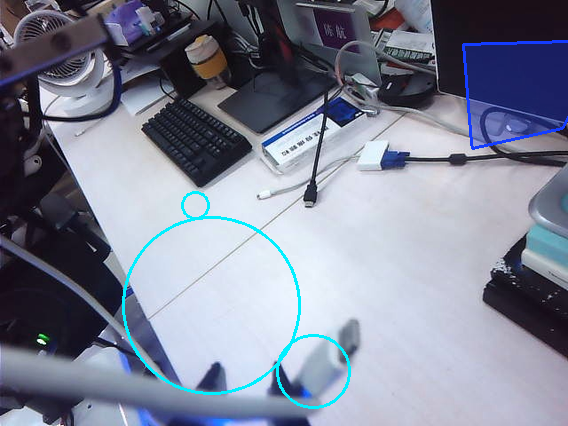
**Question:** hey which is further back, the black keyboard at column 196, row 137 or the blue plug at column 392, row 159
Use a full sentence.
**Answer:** In this photo, of the black keyboard at column 196, row 137 and the blue plug at column 392, row 159, the more distant one is the black keyboard.

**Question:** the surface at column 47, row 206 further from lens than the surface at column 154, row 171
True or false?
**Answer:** true

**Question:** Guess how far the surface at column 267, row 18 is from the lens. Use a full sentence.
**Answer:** In camera coordinates, the surface at column 267, row 18 has a depth of 0.833 meters.

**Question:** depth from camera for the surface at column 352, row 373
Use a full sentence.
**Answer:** The z-distance from the camera to the surface at column 352, row 373 is 0.443 meters.

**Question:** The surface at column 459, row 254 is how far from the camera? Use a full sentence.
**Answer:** In this image, the depth of the surface at column 459, row 254 is roughly 0.498 meters.

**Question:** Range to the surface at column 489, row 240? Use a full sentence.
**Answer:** The range from the camera to the surface at column 489, row 240 is 0.497 meters.

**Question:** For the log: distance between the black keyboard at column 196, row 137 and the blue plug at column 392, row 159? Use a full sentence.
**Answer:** The blue plug at column 392, row 159 lies at a distance from the black keyboard at column 196, row 137 of about 0.442 meters.

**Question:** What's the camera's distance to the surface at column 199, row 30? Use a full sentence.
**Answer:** The camera is separated from the surface at column 199, row 30 by 1.114 meters.

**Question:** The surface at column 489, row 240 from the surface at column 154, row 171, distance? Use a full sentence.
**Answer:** The surface at column 489, row 240 and the surface at column 154, row 171 are 0.691 meters apart.

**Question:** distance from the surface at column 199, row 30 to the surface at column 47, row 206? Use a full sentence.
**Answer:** As the crow flies, the surface at column 199, row 30 to the surface at column 47, row 206 is 0.711 meters.

